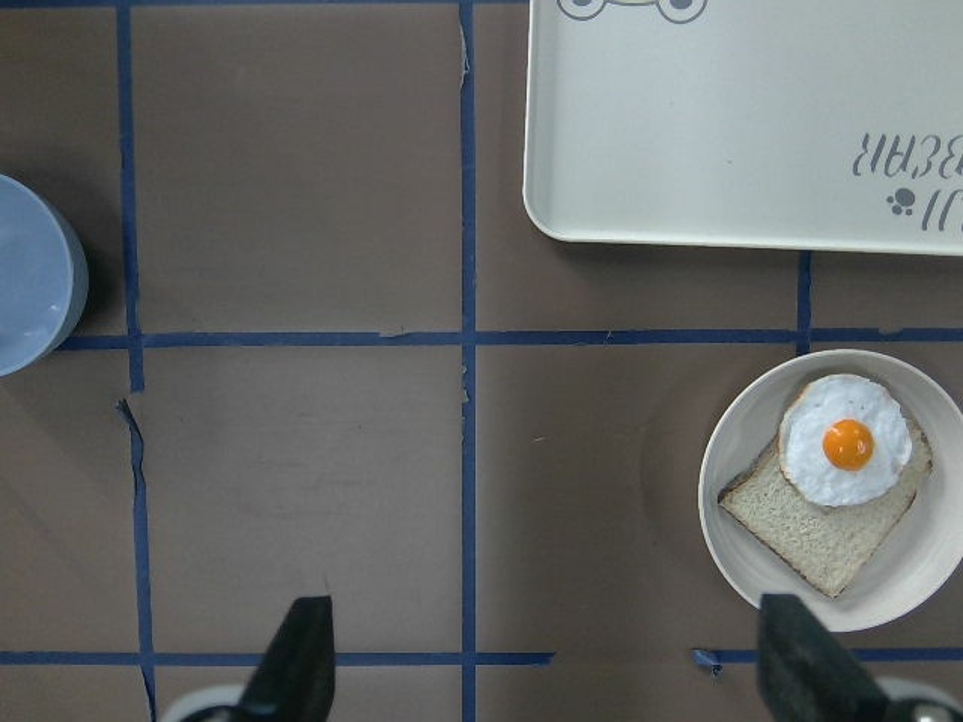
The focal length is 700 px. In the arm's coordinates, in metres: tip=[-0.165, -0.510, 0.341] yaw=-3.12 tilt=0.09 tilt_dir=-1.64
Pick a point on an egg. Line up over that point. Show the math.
Egg: at (844, 435)
Spot straight below the gripper: (503, 430)
Error right in the picture: about 0.232 m
Error up in the picture: about -0.004 m
Picture right, in the arm's axes = (cos(yaw), sin(yaw)) = (cos(-3.12), sin(-3.12)) = (-1.000, -0.022)
Picture up, in the arm's axes = (-sin(yaw), cos(yaw)) = (0.022, -1.000)
Move = error right * picture right + error up * picture up = 0.232 * (-1.000, -0.022) + (-0.004) * (0.022, -1.000) = (-0.232, -0.001) m
Target = tip + move = (-0.165, -0.510) + (-0.232, -0.001) = (-0.397, -0.511) m
Distance to move = sqrt((-0.232)^2 + (-0.001)^2) = 0.232 m
Lined up before moving (within 0.02 m)? 0.232 >= 0.02, so no
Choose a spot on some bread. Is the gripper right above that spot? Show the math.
Bread: at (828, 542)
Spot straight below the gripper: (503, 430)
Error right in the picture: about 0.227 m
Error up in the picture: about -0.082 m
Picture right, in the arm's axes = (cos(yaw), sin(yaw)) = (cos(-3.12), sin(-3.12)) = (-1.000, -0.022)
Picture up, in the arm's axes = (-sin(yaw), cos(yaw)) = (0.022, -1.000)
Move = error right * picture right + error up * picture up = 0.227 * (-1.000, -0.022) + (-0.082) * (0.022, -1.000) = (-0.229, 0.077) m
Target = tip + move = (-0.165, -0.510) + (-0.229, 0.077) = (-0.394, -0.433) m
Distance to move = sqrt((-0.229)^2 + 0.077^2) = 0.242 m
Lined up (within 0.02 m)? 0.242 >= 0.02, so no
